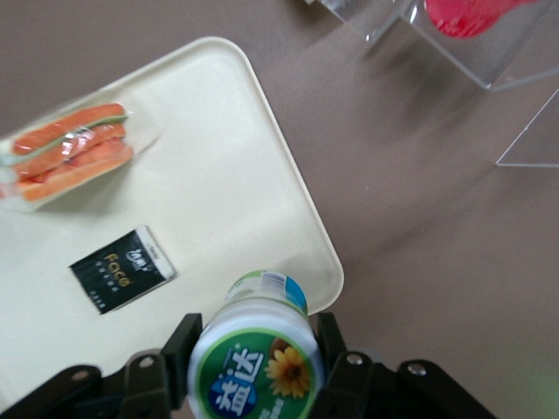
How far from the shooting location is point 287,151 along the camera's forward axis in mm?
302

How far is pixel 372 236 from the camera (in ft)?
1.048

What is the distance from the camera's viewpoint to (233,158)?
0.308 meters

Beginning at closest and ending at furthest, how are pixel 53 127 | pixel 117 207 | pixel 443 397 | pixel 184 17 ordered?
pixel 443 397, pixel 53 127, pixel 184 17, pixel 117 207

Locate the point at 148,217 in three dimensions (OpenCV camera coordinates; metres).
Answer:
(-0.128, 0.007, 0.317)

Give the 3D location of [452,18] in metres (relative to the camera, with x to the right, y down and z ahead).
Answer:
(0.099, -0.113, 0.196)

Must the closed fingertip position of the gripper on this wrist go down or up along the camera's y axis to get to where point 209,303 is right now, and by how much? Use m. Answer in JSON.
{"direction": "down", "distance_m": 0.038}

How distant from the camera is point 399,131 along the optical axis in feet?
1.001

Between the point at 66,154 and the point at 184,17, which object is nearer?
the point at 66,154

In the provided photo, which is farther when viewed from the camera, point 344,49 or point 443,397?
point 344,49

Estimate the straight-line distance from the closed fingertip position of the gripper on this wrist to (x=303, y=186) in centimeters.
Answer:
17.1

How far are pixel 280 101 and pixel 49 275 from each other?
28.0 cm

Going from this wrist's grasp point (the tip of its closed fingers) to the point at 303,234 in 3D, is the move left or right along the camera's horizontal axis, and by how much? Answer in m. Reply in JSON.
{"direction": "right", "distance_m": 0.029}

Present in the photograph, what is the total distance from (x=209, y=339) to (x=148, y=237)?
204 millimetres

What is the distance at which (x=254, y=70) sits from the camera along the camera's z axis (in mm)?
299

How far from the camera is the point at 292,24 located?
0.292 metres

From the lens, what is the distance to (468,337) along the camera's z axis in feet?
1.094

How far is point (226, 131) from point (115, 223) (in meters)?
0.137

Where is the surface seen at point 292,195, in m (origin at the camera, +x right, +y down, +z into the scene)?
(0.008, -0.013, 0.312)

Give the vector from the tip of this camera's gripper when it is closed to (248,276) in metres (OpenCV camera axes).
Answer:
(-0.012, -0.013, 0.052)

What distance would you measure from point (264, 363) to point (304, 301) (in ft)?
0.249

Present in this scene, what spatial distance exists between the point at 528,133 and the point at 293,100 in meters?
0.217

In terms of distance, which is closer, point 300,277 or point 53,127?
point 53,127

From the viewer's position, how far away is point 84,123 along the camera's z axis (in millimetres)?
259

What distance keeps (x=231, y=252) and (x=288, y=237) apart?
5.6 cm

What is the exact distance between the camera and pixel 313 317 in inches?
13.00

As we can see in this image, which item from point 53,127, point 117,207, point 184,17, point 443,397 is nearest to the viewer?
point 443,397
